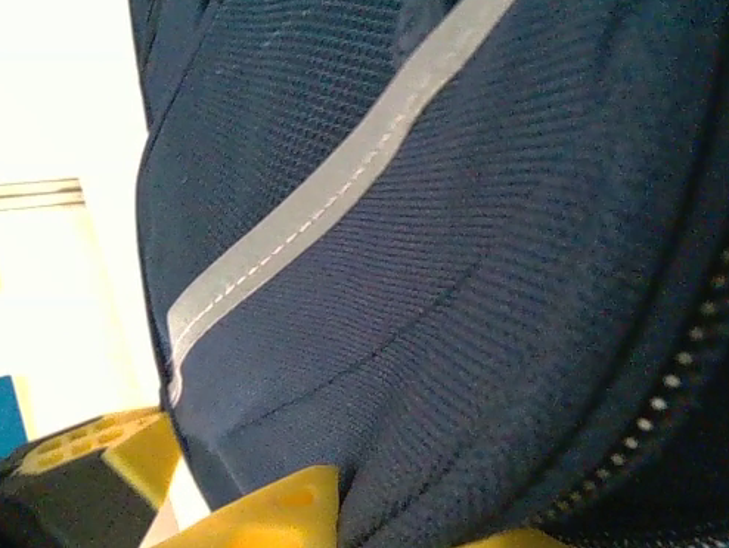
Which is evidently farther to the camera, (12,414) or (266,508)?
(12,414)

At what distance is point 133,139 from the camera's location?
1.844ft

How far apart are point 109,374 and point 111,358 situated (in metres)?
0.023

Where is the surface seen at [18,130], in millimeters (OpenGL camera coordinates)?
(-407, 168, -677)

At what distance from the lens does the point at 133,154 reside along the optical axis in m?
0.571

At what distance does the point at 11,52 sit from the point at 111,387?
0.427 meters

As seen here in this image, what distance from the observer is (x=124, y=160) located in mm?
598

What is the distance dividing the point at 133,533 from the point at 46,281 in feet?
2.160

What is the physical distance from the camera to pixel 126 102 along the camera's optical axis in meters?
0.557

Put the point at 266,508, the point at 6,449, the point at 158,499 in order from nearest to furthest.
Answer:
the point at 266,508
the point at 158,499
the point at 6,449

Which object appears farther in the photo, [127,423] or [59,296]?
[59,296]

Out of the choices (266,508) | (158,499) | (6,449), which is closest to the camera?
(266,508)

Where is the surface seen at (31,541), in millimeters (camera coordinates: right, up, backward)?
(-126, -101, -212)

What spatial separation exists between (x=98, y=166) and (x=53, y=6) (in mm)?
201

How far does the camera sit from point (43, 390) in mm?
733

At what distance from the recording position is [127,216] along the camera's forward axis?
62.7cm

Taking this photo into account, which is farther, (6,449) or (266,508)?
(6,449)

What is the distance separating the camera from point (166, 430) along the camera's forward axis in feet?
0.805

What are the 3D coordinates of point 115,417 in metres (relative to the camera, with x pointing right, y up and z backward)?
(-0.112, -0.064, -0.255)

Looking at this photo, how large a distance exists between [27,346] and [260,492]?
78.8cm

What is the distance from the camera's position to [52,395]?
0.736m

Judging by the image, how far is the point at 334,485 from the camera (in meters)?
0.084

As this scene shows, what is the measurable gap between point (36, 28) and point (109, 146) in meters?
0.131
